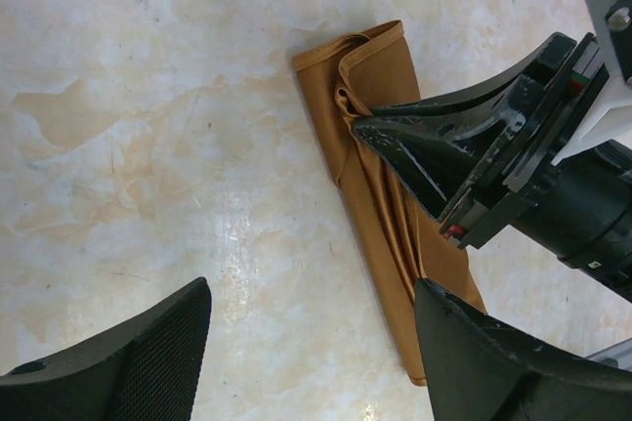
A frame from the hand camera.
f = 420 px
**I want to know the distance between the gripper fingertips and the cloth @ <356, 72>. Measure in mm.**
Approximately 167 millimeters.

